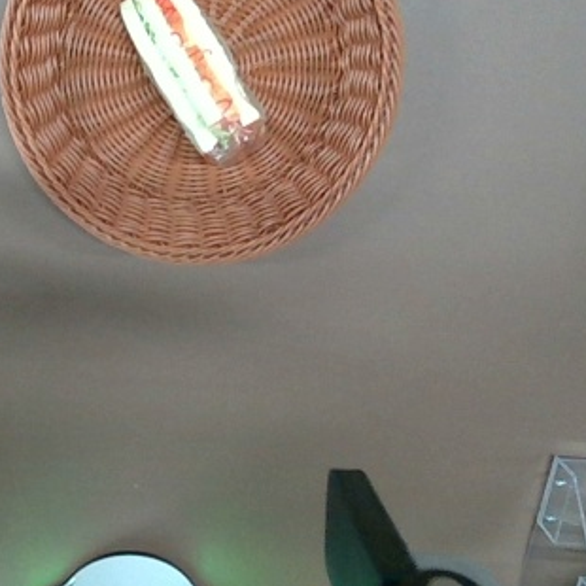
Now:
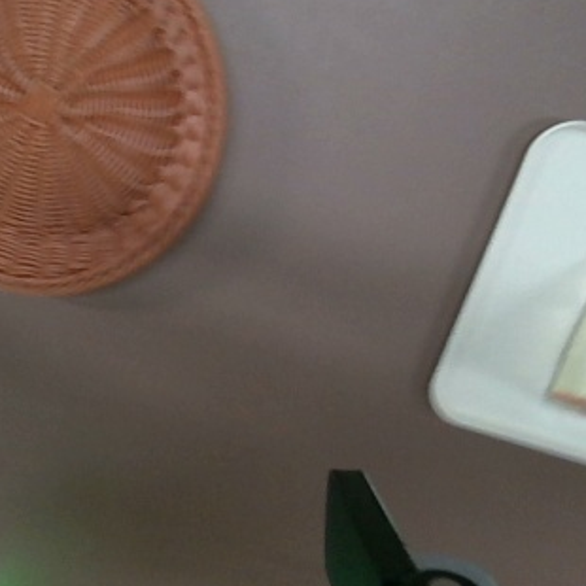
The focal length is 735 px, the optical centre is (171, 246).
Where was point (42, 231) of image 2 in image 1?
[217, 198]
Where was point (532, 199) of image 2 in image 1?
out of view
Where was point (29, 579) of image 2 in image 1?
[249, 543]
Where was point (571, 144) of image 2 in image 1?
out of view
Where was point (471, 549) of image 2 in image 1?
out of view
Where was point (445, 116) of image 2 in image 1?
out of view
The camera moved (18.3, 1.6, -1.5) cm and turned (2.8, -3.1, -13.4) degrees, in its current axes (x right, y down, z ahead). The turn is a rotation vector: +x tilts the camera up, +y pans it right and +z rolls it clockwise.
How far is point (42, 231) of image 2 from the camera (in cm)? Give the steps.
In image 1: (217, 198)
Lens distortion: small
Without the rotation = (217, 198) rotated by (-2.8, 3.1, 13.4) degrees = (262, 250)
Parallax in x = 262 − 42 = 220 px
Pixels from centre = 262 − 171 = 91 px
Depth = (focal length × move right − pixels from centre × move ahead) ÷ parallax = (735 × 18.3 − 91 × (-1.5)) ÷ 220 = (13450.5 − (-136.5)) ÷ 220 = 13587 ÷ 220 = 61.8 cm
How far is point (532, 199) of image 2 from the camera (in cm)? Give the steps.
In image 1: out of view, so can't triangulate
Estimated depth ≈ 57.8 cm
